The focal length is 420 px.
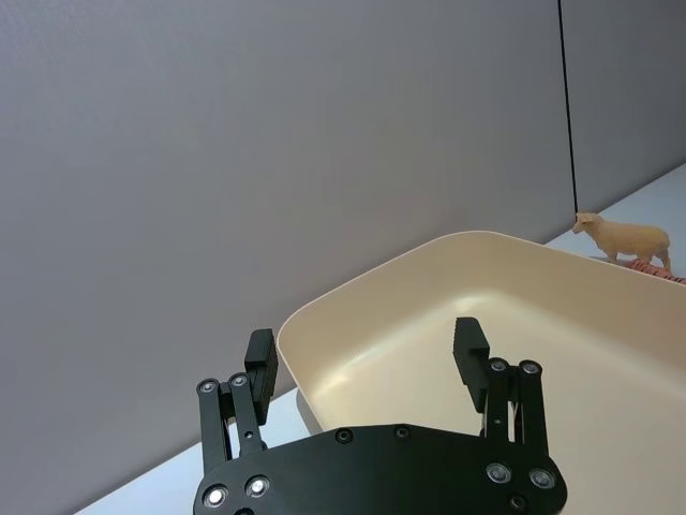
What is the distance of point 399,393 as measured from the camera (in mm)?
362

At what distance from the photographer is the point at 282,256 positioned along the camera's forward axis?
0.385m

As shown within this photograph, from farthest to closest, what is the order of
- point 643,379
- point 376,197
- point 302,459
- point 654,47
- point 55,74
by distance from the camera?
point 654,47, point 376,197, point 643,379, point 55,74, point 302,459

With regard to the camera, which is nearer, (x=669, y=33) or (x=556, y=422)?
(x=556, y=422)

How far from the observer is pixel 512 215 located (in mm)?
514

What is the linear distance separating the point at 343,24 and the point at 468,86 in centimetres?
15.4

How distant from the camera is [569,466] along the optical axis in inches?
10.81

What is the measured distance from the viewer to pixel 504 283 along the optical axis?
428 mm

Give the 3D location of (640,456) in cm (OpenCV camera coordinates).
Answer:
(19.4, 12.8, 27.1)

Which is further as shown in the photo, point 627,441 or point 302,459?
point 627,441

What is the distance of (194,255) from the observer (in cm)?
34.7

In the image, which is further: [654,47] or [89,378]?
[654,47]

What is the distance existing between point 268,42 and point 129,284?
0.220 meters

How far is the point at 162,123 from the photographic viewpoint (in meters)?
0.310

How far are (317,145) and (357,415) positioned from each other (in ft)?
0.768

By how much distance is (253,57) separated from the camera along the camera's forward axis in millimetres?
329

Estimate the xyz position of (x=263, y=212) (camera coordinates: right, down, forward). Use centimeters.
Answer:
(-6.8, -4.0, 36.6)

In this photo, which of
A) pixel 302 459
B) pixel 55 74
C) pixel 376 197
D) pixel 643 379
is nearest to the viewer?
pixel 302 459

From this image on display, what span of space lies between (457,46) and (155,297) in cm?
36.9

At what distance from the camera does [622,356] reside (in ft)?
1.096

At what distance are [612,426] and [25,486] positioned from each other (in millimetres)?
441

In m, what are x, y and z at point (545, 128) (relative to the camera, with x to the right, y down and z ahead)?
(0.244, -0.158, 0.503)

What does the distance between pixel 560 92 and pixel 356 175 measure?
295 millimetres
